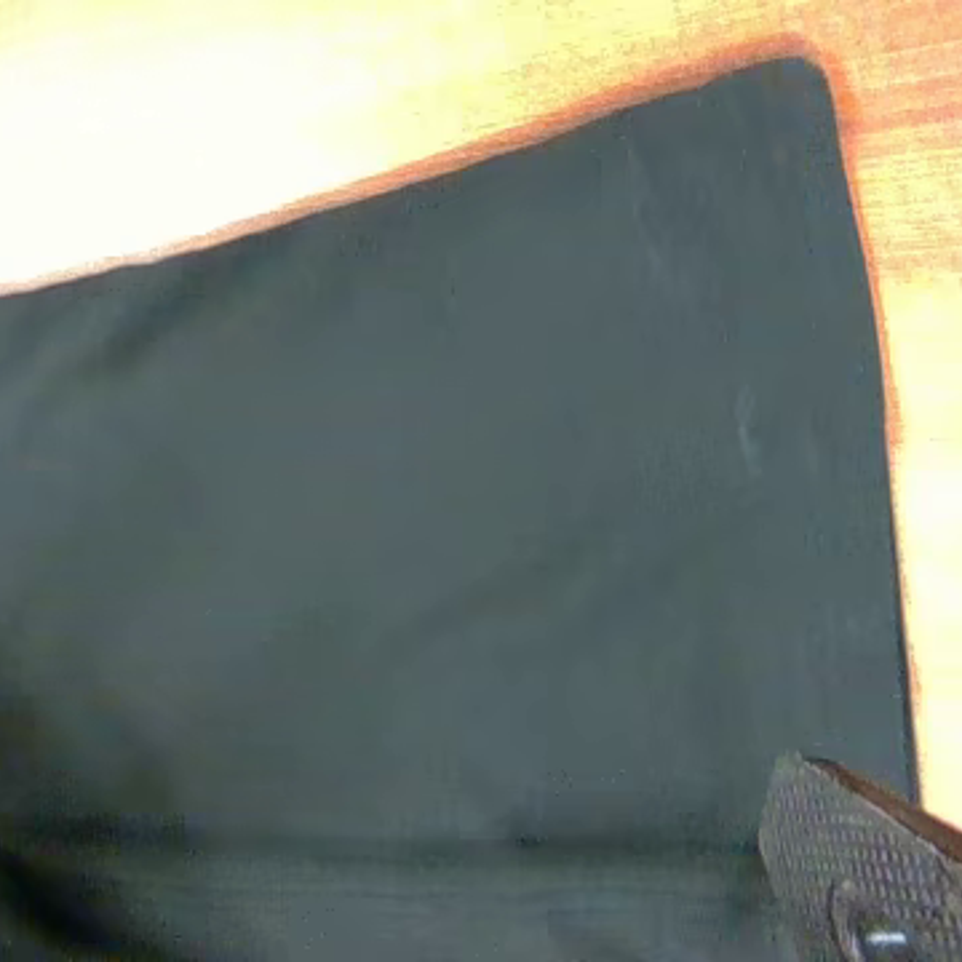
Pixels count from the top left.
### Is the dark cloth at 327,543 beyond where the jaws end up after a 10 in advance along their pointing direction?
A: Yes
B: No
B

### Exercise: find the lateral displacement from the fingertips to the dark cloth at 327,543.
0.7 in to the left

